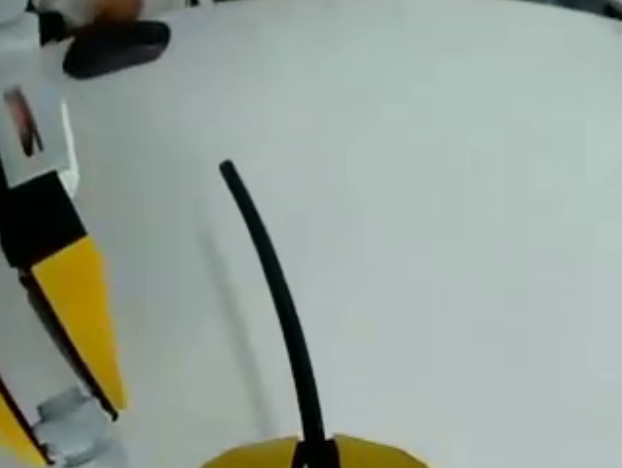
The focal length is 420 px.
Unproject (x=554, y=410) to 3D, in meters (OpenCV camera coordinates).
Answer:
(0.114, 0.081, 0.156)

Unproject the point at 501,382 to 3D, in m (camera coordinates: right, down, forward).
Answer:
(0.087, 0.067, 0.165)

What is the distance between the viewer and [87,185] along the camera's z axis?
0.734 feet

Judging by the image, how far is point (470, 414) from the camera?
0.156 metres

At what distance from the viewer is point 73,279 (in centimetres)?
9.6

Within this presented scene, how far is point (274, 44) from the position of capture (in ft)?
1.100

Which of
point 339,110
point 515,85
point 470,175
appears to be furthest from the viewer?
point 515,85

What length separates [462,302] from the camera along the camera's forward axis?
0.624 ft

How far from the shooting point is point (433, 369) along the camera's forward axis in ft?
0.555

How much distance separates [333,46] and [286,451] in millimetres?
331

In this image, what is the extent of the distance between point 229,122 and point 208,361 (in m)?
0.161

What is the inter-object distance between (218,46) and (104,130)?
0.134m

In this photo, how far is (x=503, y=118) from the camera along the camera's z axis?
11.41 inches

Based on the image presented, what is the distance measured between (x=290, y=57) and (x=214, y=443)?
11.35 inches

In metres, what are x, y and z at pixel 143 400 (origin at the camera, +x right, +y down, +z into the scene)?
(-0.069, 0.069, 0.152)

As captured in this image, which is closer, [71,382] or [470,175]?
[71,382]

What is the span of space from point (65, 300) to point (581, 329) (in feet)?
0.750

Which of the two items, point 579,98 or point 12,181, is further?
point 579,98

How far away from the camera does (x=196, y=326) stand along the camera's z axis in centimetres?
17.6

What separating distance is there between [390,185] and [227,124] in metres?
0.113

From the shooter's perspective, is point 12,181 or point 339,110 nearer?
point 12,181

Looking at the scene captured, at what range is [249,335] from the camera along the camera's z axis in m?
0.174

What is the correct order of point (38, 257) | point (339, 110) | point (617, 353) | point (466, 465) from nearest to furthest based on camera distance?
point (38, 257) < point (466, 465) < point (617, 353) < point (339, 110)
